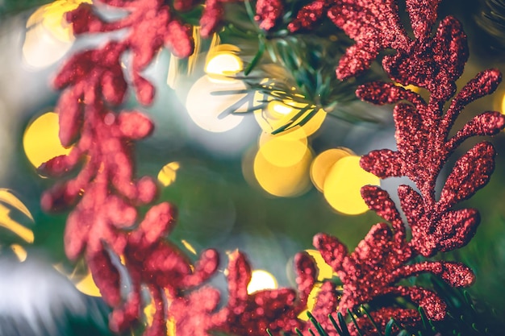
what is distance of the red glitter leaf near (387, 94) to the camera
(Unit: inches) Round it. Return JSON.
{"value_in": 8}

